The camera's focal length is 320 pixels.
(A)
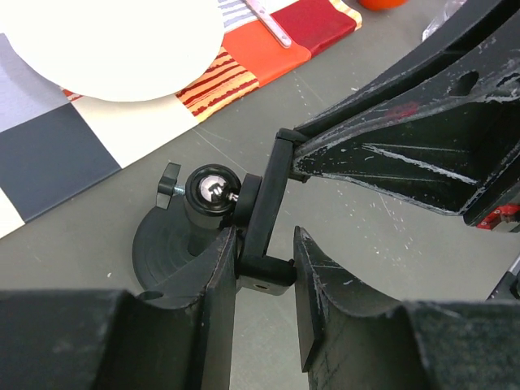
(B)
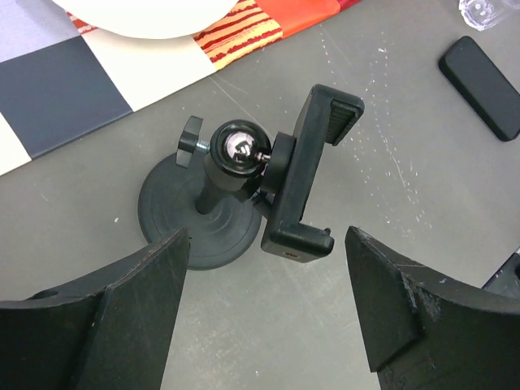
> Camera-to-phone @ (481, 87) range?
Close to 16.8 in.
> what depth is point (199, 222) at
It's about 11.3 in away.
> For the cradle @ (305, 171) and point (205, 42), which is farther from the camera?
Point (205, 42), it's more distant.
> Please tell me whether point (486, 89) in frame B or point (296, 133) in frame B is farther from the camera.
Point (486, 89) in frame B, I'd say.
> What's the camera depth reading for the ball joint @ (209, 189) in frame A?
I'd estimate 5.9 in.
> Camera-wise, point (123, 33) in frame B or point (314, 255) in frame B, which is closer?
The nearer one is point (314, 255) in frame B.
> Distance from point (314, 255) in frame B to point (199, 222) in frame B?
Looks like 7.1 in.
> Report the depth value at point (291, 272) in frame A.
Approximately 5.0 in.
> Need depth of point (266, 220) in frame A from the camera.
Around 5.2 in.
